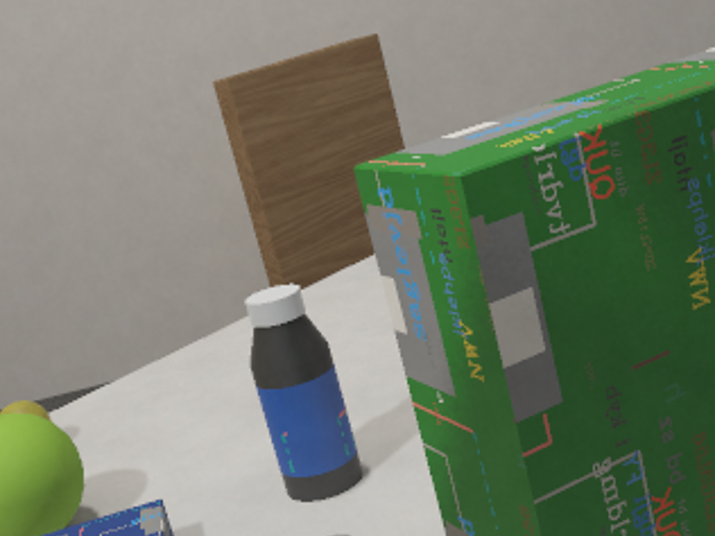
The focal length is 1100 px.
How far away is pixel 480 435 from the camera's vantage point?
29.8cm

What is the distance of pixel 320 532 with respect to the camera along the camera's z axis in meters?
0.555

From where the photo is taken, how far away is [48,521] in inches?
23.61

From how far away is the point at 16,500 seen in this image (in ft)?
1.922

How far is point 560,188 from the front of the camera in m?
0.275

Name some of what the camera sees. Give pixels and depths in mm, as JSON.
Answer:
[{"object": "bottle", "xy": [302, 396], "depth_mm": 576}, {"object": "box", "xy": [686, 408], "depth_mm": 302}]

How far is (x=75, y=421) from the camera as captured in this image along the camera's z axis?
2.706ft
